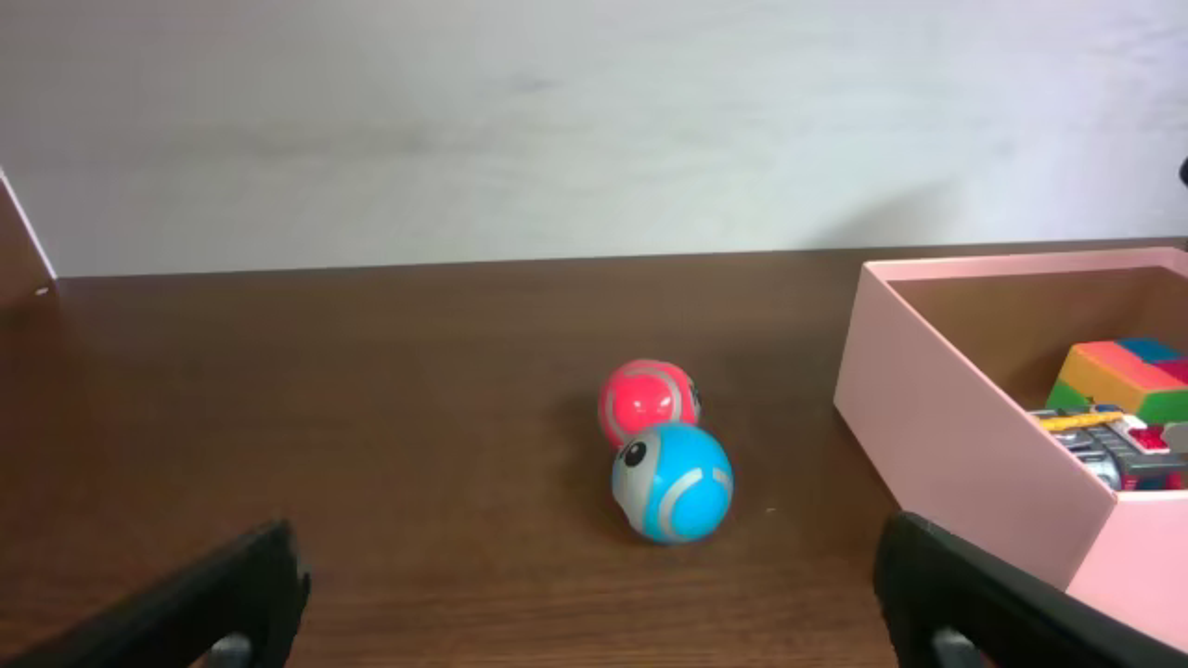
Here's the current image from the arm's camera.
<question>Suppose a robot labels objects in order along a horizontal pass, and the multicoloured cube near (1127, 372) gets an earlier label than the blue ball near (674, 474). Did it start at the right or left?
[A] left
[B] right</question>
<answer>[B]</answer>
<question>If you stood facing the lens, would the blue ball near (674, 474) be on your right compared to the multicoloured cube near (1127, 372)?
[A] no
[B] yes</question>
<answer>[B]</answer>
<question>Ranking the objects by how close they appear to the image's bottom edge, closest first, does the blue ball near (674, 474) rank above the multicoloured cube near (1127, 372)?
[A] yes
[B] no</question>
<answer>[A]</answer>
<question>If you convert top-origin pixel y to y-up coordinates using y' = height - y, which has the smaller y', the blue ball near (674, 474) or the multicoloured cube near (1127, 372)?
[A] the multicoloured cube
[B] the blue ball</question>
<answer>[B]</answer>
